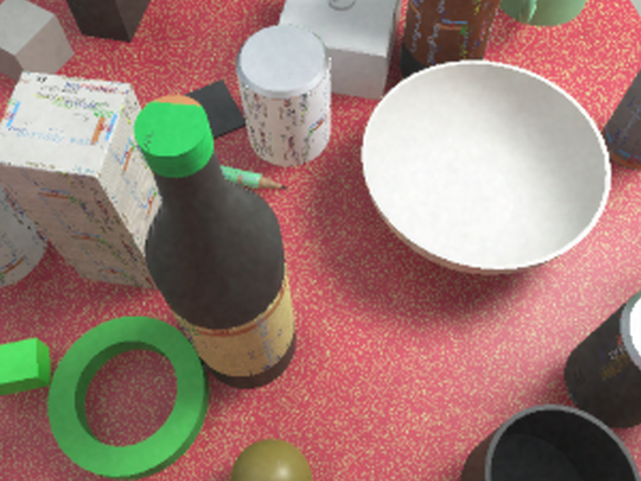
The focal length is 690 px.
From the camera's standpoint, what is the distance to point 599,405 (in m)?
0.49

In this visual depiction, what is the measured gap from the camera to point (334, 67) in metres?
0.61

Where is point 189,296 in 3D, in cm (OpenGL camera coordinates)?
(-6.9, -2.8, -35.6)

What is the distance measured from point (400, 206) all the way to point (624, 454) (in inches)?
9.61

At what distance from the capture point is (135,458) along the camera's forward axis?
1.596 ft

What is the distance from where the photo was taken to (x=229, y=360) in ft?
1.49

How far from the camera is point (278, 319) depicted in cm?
43.3

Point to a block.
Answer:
(24, 39)

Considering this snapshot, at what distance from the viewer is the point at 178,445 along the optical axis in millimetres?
490

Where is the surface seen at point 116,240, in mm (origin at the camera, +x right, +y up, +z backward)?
(-144, 0, -477)

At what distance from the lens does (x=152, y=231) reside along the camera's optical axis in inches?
13.97

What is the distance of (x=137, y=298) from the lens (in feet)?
1.84
